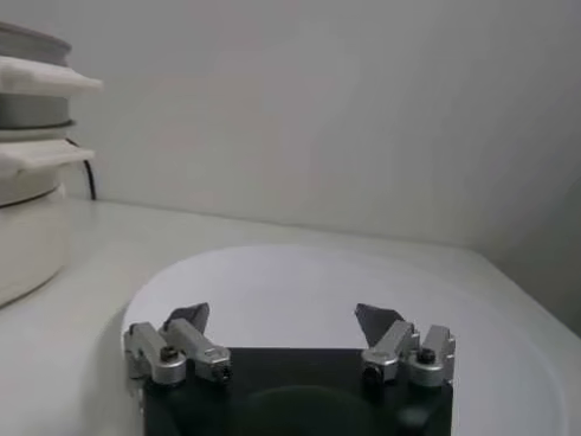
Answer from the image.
camera to point (26, 308) distance pls
(Unit: centimeters) Return JSON.
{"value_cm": 31.7}
dist point (191, 184) to point (357, 280) in centimeters? Return JSON.
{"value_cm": 33.0}
Guess how far point (357, 280) is from the lens. (Unit: centimeters) Return JSON.
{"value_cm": 43.3}
Find the depth of point (398, 171). (Unit: centimeters) Return JSON.
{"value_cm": 60.3}
I need the actual distance from point (381, 147) to point (360, 280), not the on-screen one. (Unit: centimeters) Return JSON.
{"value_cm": 24.5}
what depth is point (360, 280) at
(Unit: centimeters) Return JSON.
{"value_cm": 43.3}
Any idea how far point (264, 263) is from point (26, 308) in centimeters? Return JSON.
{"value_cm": 22.6}
